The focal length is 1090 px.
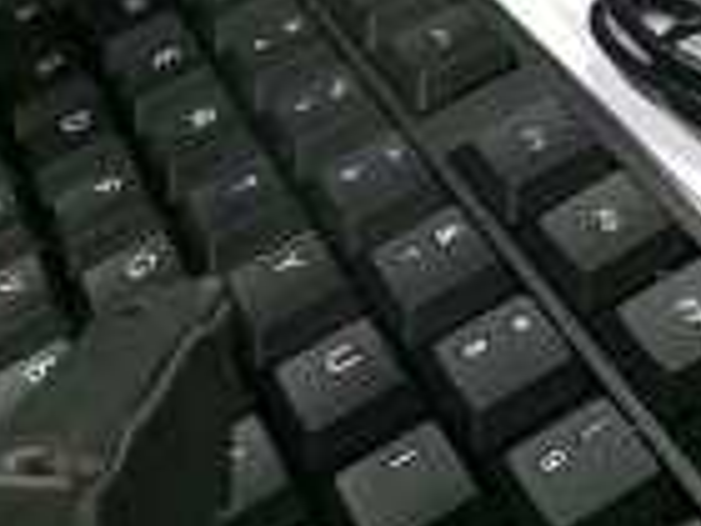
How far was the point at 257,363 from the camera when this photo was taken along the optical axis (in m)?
0.152

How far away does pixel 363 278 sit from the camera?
6.16 inches

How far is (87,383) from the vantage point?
8.0 centimetres

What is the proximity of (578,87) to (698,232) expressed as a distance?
0.035 metres

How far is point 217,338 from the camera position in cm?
9.3

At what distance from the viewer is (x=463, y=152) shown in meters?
0.164

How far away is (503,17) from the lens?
0.600 ft

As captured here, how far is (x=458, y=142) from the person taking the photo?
167 millimetres

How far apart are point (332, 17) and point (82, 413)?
0.131m

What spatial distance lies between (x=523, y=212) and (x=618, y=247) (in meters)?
0.017

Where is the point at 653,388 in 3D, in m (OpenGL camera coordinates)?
(0.037, -0.015, -0.132)

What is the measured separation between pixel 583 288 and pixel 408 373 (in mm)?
26

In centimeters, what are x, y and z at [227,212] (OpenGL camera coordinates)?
(-1.8, 0.8, -16.8)

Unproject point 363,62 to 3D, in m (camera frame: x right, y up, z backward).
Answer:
(0.002, 0.034, -0.184)

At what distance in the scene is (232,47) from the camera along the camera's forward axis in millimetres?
192

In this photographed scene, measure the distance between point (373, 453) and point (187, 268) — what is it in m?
0.048

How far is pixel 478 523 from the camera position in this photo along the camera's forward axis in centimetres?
12.7

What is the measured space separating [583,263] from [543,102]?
1.26 inches
